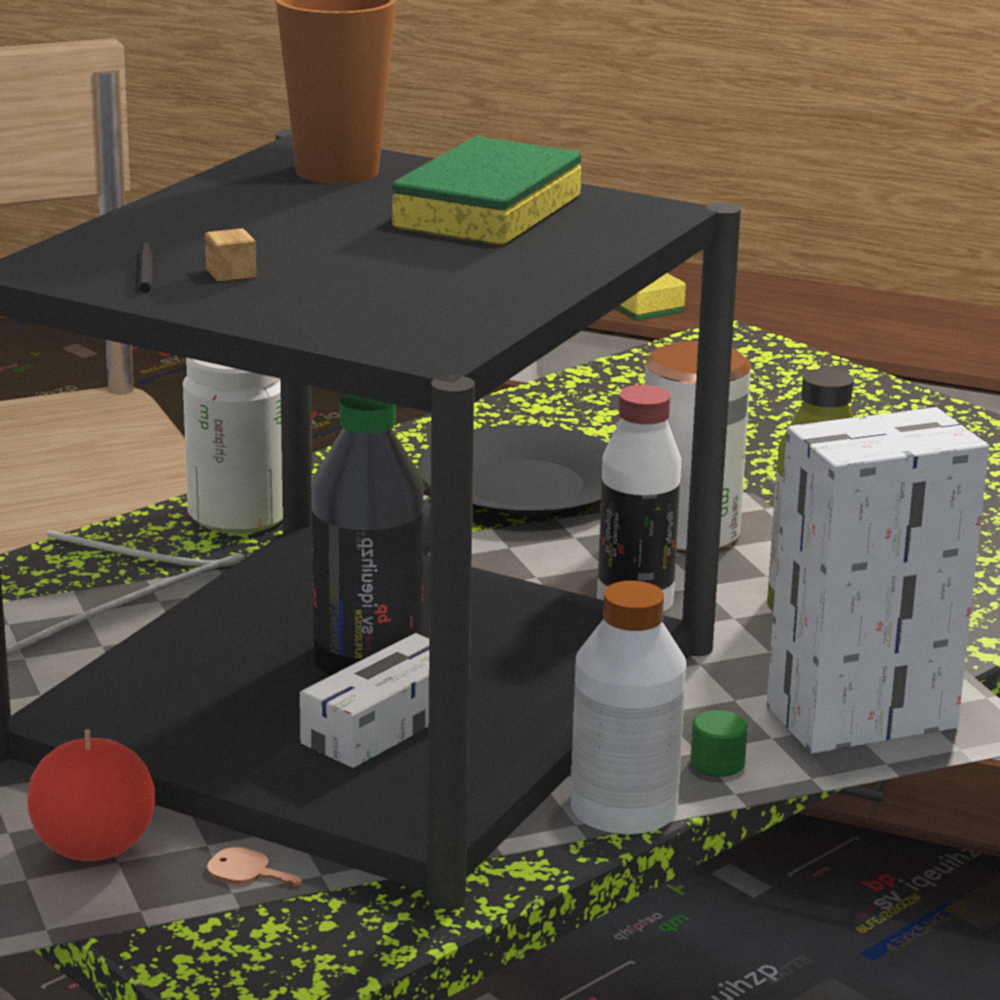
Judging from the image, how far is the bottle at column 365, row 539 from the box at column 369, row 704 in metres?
0.10 metres
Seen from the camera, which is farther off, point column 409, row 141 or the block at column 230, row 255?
point column 409, row 141
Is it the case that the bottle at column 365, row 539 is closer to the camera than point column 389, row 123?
yep
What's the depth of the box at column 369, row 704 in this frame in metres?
1.26 metres
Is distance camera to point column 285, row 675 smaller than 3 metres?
yep
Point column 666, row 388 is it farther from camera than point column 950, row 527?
yep
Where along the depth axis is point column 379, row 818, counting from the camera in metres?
1.22 metres
